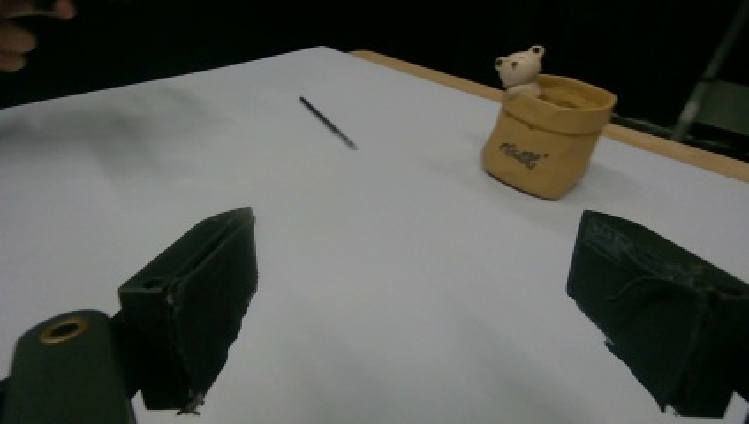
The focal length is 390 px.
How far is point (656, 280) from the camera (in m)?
0.066
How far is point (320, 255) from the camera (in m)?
0.255
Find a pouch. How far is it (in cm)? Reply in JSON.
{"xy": [544, 136], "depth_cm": 28.0}
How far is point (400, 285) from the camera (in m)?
0.234
